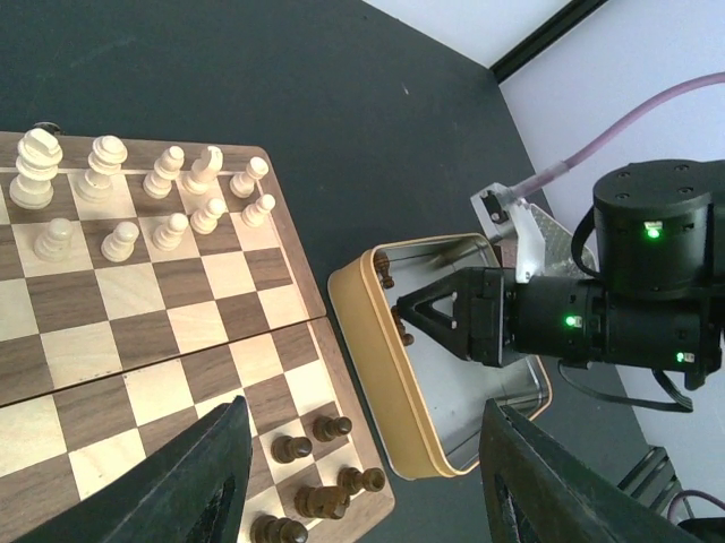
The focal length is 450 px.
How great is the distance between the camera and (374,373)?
1.128 feet

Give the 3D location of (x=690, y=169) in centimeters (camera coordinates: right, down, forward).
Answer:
(17.1, -5.5, 23.0)

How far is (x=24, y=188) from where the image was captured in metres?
0.218

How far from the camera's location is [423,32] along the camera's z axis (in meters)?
0.738

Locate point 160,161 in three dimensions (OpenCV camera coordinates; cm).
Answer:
(-11.7, -6.5, 25.3)

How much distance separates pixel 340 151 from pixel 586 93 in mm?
554

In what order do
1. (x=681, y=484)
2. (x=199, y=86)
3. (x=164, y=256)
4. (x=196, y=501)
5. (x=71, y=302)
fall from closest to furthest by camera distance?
(x=196, y=501)
(x=71, y=302)
(x=164, y=256)
(x=199, y=86)
(x=681, y=484)

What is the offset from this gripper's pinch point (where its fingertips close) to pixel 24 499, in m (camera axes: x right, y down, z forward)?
(-0.145, 0.063, 0.092)

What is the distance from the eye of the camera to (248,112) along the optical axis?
0.388 meters

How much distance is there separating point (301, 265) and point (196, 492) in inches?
10.51

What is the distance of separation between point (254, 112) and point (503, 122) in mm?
520

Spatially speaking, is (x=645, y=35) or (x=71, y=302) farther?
(x=645, y=35)

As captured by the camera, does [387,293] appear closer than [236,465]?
No

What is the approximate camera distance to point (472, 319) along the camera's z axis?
0.300 metres

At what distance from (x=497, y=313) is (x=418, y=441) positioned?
0.112 meters

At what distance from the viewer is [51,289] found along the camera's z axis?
222 mm

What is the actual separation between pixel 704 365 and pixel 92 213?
0.352m

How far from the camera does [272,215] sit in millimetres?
331

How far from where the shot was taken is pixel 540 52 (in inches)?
32.41

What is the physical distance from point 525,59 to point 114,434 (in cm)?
89.7

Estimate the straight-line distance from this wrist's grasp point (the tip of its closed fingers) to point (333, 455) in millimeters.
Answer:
214

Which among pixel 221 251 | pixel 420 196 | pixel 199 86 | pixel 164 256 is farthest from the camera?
pixel 420 196

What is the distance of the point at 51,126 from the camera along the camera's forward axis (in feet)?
0.850

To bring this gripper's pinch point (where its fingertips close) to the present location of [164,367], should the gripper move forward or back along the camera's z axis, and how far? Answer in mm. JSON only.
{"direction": "forward", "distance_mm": 147}

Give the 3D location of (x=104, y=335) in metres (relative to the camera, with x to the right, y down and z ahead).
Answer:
(-0.135, 0.032, 0.229)

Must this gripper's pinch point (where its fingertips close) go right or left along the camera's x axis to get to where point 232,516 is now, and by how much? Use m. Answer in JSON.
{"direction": "left", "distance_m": 0.026}

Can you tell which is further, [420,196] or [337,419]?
[420,196]
